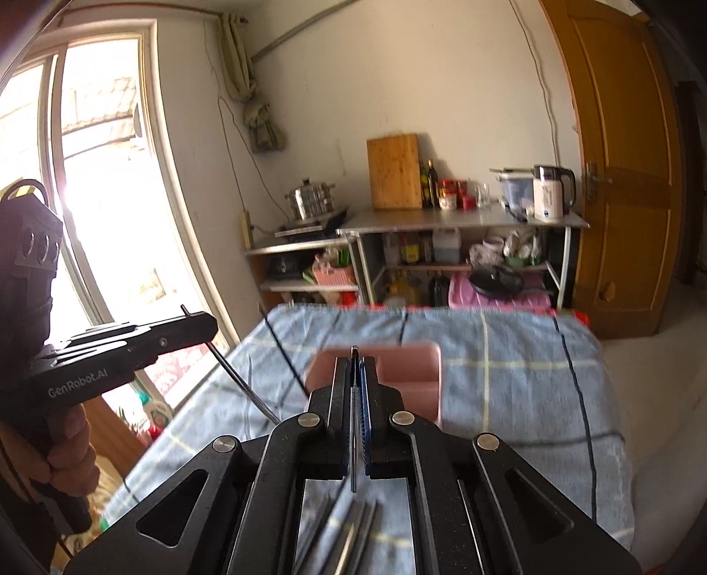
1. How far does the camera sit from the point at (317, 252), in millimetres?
1560 mm.
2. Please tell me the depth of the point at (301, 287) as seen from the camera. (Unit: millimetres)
1558 mm.
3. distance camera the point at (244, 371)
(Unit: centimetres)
53.4 cm.
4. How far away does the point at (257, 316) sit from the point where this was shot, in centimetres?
171.7 cm.
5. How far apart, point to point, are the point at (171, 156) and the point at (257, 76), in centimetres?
92.4 cm.
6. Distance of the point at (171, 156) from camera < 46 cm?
No.
